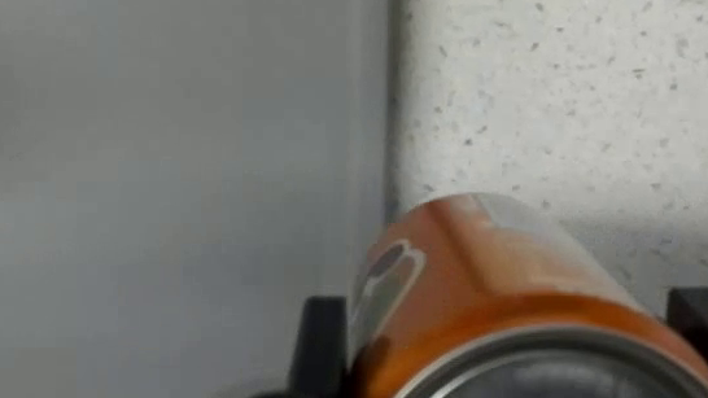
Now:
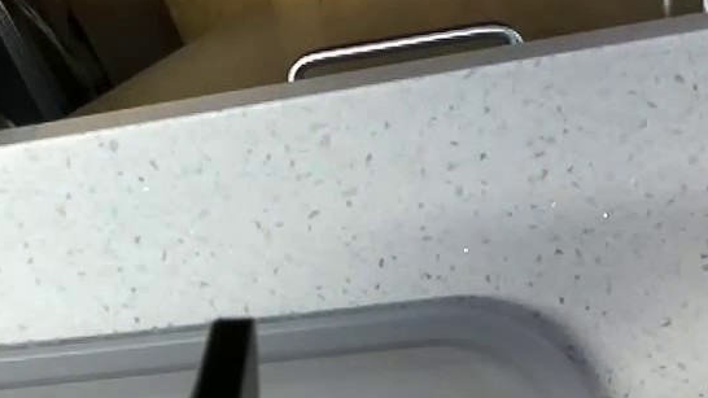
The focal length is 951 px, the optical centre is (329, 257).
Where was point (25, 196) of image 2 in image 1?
out of view
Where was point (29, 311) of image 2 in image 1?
out of view
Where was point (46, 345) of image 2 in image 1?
out of view
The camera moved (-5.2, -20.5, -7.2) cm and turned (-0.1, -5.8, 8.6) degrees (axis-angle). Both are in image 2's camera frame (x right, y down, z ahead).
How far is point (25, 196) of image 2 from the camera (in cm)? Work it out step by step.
Match in image 1: out of view, so can't triangulate
Depth ≈ 33.3 cm
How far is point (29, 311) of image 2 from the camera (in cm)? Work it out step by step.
Match in image 1: out of view, so can't triangulate
Depth ≈ 34.7 cm
